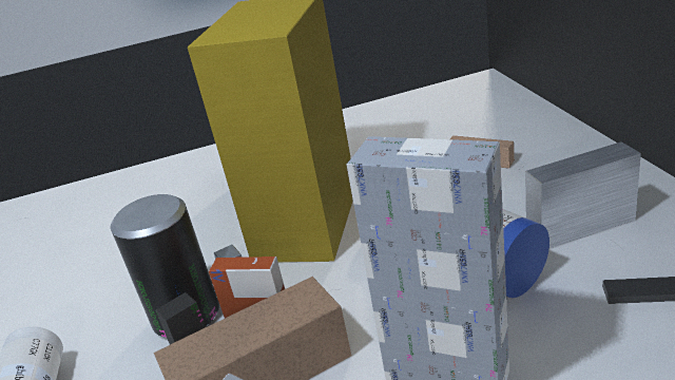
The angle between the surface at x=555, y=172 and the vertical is 89 deg.
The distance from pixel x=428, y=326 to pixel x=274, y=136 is 23.4 cm.
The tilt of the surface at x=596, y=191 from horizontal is 90 deg.
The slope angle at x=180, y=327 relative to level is 90 deg.
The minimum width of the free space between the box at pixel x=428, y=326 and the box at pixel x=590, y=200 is 15.6 cm.
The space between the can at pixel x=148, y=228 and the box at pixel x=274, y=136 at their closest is 5.9 cm.
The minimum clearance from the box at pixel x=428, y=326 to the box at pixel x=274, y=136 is 14.7 cm.
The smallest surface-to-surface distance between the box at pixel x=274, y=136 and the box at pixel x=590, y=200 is 19.0 cm.
